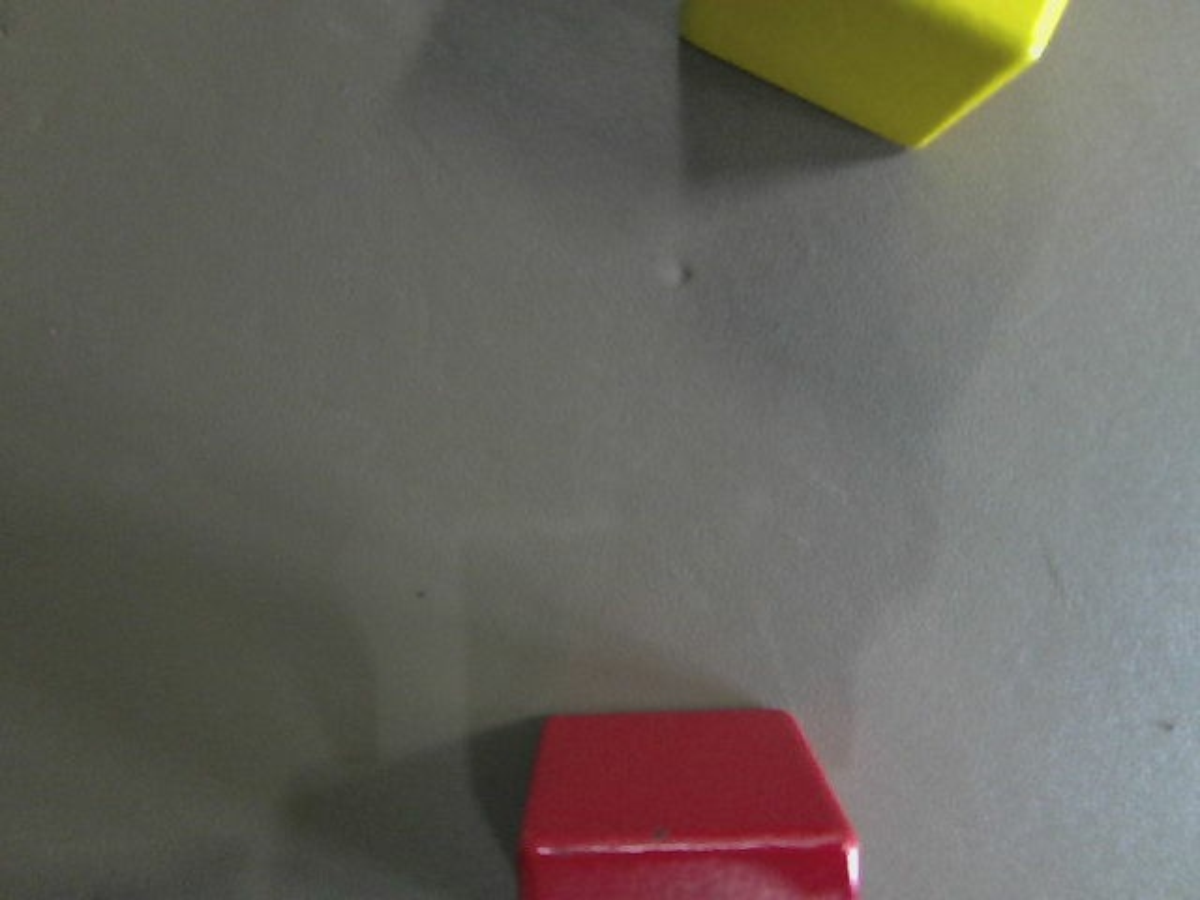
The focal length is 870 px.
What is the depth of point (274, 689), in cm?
17.2
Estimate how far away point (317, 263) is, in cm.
16.5
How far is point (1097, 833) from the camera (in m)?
0.17
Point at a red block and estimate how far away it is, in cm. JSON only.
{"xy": [651, 805], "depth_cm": 13.5}
